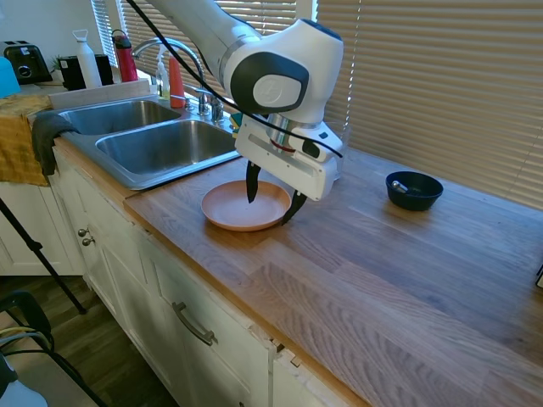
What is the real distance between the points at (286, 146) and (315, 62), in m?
0.140
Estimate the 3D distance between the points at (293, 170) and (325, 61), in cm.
18.2
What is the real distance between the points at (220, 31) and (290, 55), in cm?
12.0
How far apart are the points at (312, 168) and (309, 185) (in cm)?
3.1
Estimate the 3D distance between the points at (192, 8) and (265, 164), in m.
0.264
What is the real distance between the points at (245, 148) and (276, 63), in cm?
21.8
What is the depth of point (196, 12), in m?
0.454
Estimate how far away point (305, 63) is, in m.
0.449
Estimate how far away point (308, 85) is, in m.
0.462
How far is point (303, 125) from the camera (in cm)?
51.2
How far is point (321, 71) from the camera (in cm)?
46.4
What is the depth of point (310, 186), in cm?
56.3
